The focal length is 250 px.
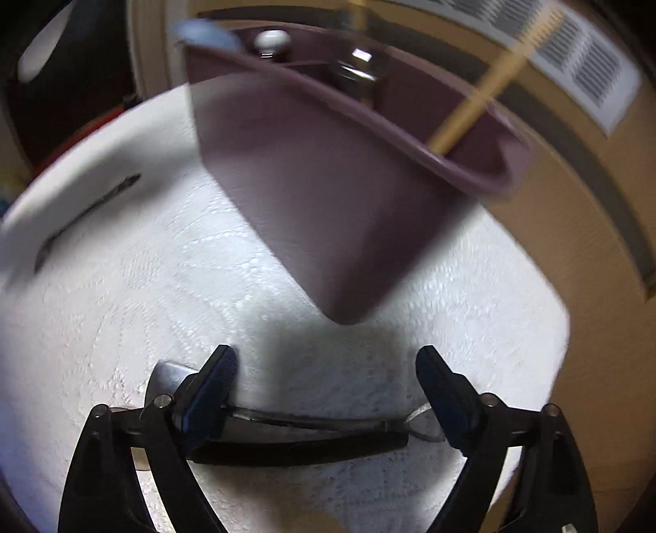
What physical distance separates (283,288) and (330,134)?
0.091 m

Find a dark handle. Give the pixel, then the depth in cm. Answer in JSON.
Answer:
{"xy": [304, 424], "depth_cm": 10.6}

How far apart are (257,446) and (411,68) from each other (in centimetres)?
19.9

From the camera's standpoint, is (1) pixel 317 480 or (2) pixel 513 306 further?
(2) pixel 513 306

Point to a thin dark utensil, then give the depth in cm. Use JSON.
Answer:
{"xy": [121, 187], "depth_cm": 15.0}

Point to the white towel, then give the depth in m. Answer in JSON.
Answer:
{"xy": [144, 287], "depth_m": 0.122}

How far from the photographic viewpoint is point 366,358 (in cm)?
12.6

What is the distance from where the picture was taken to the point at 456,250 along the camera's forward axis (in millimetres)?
170

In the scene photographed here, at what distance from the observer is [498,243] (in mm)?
184

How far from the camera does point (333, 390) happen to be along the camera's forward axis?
11.6 cm

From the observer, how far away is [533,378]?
132 millimetres

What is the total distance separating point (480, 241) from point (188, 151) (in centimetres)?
26.1

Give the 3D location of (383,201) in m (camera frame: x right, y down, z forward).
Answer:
(0.015, -0.020, 0.063)

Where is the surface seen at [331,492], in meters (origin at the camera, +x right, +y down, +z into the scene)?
(0.002, 0.106, 0.091)

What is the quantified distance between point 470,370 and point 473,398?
2.86 inches

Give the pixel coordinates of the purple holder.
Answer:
(312,197)

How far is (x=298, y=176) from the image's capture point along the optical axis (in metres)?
0.083

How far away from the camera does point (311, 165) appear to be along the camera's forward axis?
0.244 feet

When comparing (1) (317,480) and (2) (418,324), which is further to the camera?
(2) (418,324)

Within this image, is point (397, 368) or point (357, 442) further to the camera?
point (397, 368)

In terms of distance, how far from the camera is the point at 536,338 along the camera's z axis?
0.148 metres
